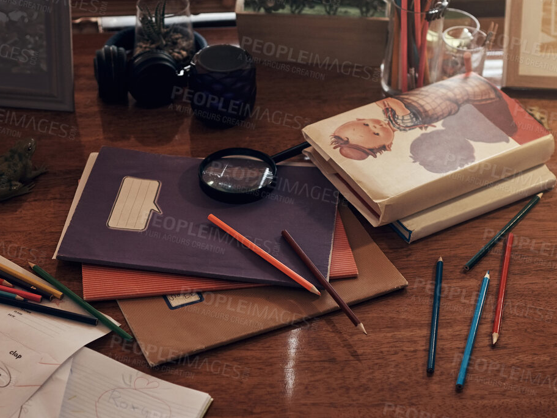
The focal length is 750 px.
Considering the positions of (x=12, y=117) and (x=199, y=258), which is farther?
(x=12, y=117)

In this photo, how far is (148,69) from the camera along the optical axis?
1.22m

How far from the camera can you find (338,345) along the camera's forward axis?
917mm

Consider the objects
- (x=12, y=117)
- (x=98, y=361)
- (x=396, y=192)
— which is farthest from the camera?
(x=12, y=117)

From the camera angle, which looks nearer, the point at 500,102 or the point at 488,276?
the point at 488,276

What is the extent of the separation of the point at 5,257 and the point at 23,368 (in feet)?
0.66

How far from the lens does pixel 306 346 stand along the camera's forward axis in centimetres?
91

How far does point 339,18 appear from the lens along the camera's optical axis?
1324mm

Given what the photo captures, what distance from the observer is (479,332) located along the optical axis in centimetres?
95

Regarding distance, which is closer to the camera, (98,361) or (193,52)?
(98,361)

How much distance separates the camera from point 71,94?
1235 millimetres

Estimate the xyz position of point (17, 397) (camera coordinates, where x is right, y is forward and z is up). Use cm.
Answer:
(-29, 81, -21)

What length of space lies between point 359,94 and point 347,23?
12cm

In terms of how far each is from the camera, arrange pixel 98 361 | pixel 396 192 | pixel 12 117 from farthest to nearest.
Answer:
1. pixel 12 117
2. pixel 396 192
3. pixel 98 361

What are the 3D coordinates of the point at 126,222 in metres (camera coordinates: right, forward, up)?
(-0.21, 1.03, -0.02)

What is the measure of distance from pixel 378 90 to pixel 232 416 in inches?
27.9

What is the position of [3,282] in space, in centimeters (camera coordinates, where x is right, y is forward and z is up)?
(-35, 93, -9)

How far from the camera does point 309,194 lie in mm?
1101

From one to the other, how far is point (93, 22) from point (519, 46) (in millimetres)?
796

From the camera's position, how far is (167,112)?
127 centimetres

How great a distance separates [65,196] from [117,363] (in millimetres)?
329

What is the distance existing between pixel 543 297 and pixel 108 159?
0.64 metres

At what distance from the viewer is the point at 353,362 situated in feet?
2.95
